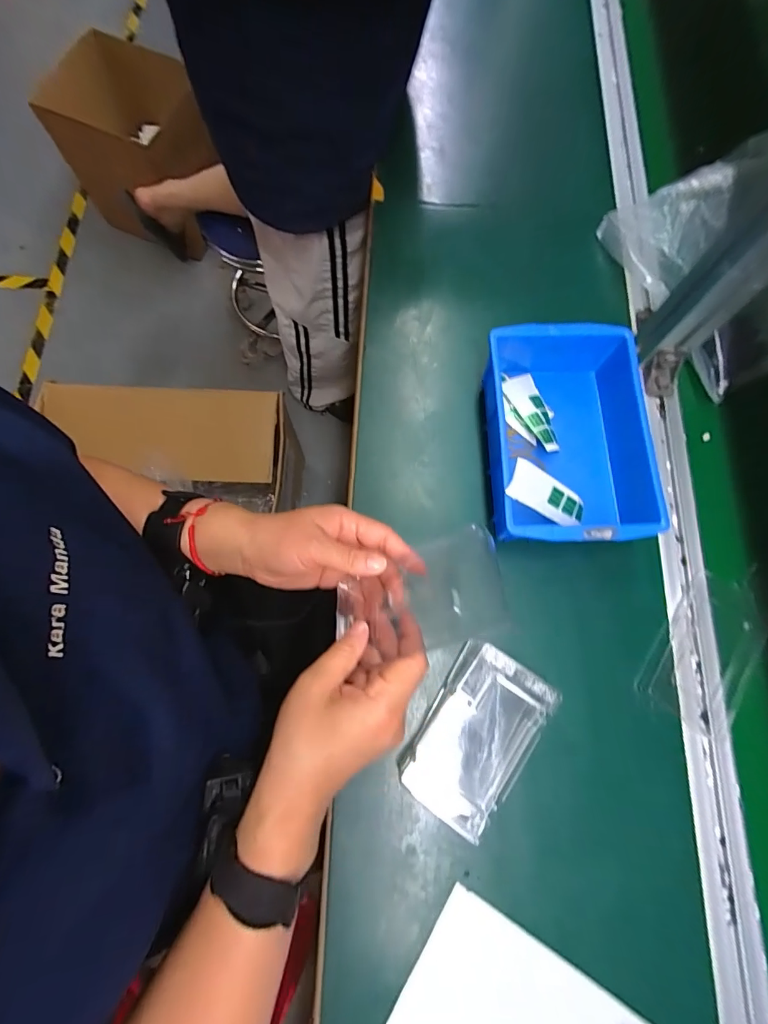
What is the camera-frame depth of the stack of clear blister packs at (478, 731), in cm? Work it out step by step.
Opposite edges: (519, 663), (430, 812)
Actual size across the view ≈ 14.1 cm
Apparent size = √((519 - 430)² + (812 - 663)²) = 174 px
Focal length ≈ 430 px
Distance from the camera = focal length × actual size / apparent size = 430 × 14.1 / 174 = 34.8 cm
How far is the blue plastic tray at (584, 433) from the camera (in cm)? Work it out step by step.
Opposite edges: (574, 324), (574, 542)
Actual size across the view ≈ 20.3 cm
Apparent size = 542 - 324 = 218 px
Distance from the camera = focal length × actual size / apparent size = 430 × 20.3 / 218 = 40.0 cm
